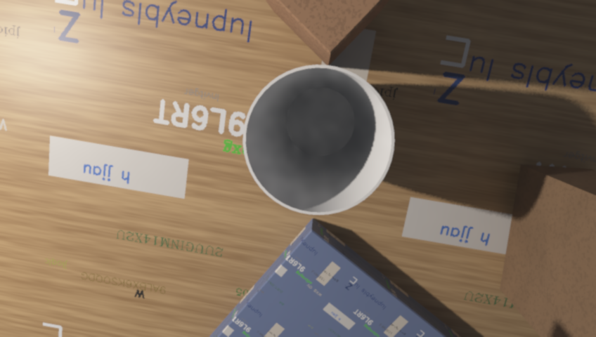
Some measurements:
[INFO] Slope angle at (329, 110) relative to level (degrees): 0
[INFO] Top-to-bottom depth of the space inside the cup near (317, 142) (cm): 10.4
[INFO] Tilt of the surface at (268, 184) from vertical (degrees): 1
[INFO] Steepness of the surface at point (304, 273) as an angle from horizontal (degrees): 0
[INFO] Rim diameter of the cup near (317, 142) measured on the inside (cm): 6.8
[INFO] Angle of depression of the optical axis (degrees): 78
